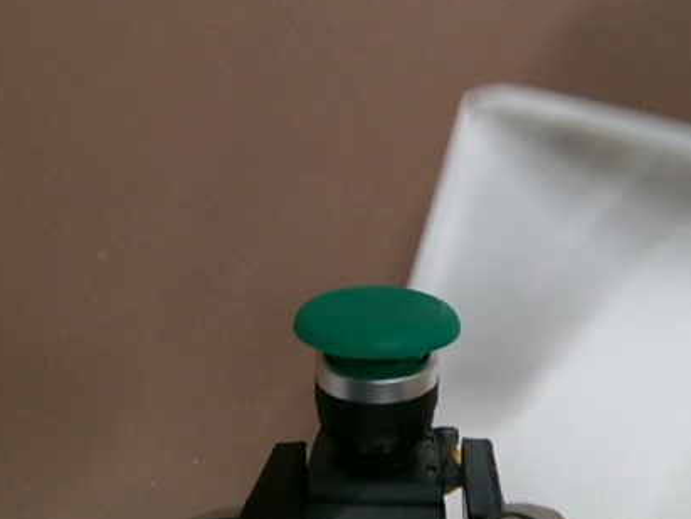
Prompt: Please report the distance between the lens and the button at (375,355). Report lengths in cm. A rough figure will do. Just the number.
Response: 14

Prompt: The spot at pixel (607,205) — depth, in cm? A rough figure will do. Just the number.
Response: 26

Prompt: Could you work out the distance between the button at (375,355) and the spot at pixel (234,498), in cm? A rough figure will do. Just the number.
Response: 23

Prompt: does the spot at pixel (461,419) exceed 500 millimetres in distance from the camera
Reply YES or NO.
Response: NO

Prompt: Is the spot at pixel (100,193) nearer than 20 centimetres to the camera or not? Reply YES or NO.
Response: NO

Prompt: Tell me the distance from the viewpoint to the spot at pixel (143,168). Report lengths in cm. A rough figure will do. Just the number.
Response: 30

